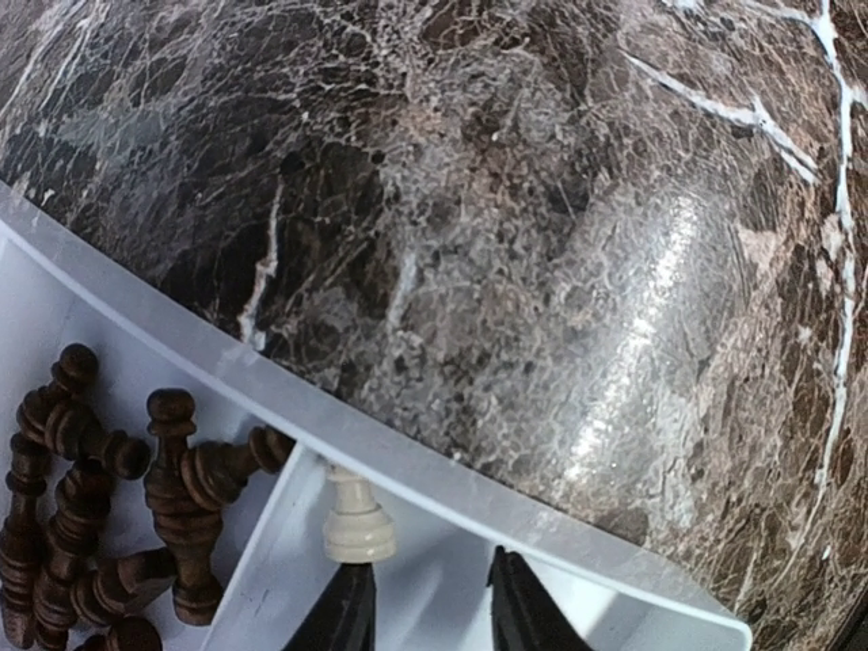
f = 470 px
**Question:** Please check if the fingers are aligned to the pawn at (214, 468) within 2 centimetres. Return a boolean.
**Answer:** false

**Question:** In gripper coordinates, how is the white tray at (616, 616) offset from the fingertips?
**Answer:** 5.0 centimetres to the right, then 2.6 centimetres down, then 0.1 centimetres back

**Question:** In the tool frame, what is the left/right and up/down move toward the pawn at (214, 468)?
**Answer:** 4.8 centimetres to the left, then 2.2 centimetres up

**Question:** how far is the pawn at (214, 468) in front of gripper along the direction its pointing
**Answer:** roughly 0.8 centimetres

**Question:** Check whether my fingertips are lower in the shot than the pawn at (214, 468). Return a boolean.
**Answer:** true

